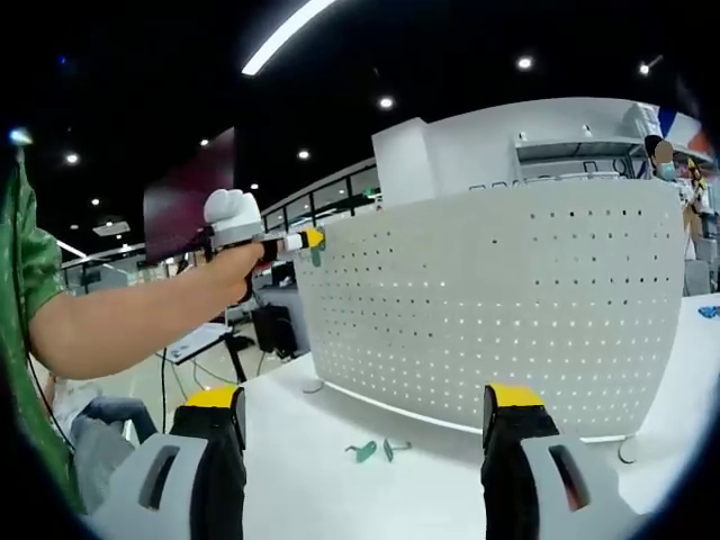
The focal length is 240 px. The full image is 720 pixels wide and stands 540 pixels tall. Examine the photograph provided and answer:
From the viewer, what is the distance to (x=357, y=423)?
0.391 metres

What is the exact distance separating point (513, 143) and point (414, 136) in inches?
49.25

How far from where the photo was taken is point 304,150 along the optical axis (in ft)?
11.197

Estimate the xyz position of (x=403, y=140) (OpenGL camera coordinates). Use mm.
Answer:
(468, 1661, -2483)

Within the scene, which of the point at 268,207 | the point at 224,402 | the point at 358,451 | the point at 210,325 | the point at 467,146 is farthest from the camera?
the point at 268,207

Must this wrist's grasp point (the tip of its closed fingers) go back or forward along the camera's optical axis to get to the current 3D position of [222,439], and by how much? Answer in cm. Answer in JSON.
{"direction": "back", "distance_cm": 7.0}

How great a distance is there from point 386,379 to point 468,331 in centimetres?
19.3

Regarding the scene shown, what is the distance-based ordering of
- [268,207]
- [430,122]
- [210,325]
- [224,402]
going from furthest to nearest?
[268,207]
[430,122]
[210,325]
[224,402]

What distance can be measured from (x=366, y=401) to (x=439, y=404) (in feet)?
0.574

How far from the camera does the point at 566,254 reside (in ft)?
0.644

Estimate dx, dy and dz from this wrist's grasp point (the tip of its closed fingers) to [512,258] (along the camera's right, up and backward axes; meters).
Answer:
(0.164, 0.079, -0.115)

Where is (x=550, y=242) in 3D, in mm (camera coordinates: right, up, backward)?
(212, 41, -207)

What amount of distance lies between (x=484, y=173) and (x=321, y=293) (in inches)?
100.87

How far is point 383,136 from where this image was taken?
8.677 ft

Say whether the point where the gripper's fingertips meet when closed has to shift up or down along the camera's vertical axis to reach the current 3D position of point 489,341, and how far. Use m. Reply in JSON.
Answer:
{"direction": "down", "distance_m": 0.029}

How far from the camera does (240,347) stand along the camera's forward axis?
9.659 feet

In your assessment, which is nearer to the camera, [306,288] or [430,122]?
[306,288]

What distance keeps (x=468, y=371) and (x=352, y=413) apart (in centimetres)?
25.3

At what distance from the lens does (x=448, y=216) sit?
0.286 m

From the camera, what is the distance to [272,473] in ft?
0.861

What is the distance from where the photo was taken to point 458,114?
7.235 feet

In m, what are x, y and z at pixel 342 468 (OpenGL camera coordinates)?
(-0.034, -0.294, -0.279)

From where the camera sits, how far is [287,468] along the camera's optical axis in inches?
10.87

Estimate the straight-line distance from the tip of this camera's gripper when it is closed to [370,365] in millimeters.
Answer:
324

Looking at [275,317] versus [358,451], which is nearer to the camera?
[358,451]

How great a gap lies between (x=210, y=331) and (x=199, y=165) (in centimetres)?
57.9

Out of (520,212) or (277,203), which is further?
(277,203)
